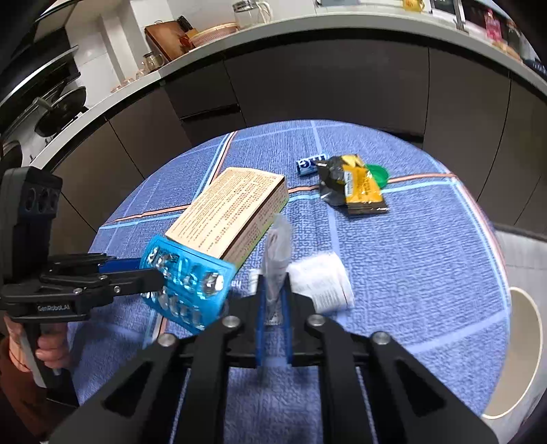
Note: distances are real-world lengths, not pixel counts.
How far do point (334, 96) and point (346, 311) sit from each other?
658 millimetres

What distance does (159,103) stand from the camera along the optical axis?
718 mm

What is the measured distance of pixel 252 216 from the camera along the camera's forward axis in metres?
0.172

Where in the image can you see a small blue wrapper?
[309, 164]

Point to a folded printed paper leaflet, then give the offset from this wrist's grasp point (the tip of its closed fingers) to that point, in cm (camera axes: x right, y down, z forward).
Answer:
[322, 282], offset (2.9, -0.2, -0.5)

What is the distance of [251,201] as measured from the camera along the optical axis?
0.179m

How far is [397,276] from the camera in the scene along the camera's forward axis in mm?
137

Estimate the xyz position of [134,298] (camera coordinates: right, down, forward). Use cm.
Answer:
(-14.8, 7.5, 17.7)

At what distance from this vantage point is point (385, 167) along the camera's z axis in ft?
0.705

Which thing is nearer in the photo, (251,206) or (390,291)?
(390,291)

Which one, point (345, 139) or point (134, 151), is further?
point (134, 151)

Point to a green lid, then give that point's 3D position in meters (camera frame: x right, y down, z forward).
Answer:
(377, 174), at (0.111, -0.057, 0.202)

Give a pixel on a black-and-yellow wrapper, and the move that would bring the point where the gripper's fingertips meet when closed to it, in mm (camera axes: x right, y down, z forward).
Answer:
[352, 185], offset (67, -73, 45)

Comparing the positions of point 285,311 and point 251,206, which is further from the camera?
point 251,206

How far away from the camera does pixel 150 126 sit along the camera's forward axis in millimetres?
712

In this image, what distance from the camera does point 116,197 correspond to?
642 mm

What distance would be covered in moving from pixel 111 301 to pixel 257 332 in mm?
114

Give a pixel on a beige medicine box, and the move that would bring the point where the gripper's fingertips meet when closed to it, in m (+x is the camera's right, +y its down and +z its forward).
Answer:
(232,212), offset (-0.036, -0.049, 0.046)

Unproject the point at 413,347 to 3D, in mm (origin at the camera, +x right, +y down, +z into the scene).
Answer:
(92, 80, 99)

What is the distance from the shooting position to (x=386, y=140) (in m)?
0.250

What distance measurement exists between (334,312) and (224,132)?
890mm

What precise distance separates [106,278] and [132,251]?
5.24 inches
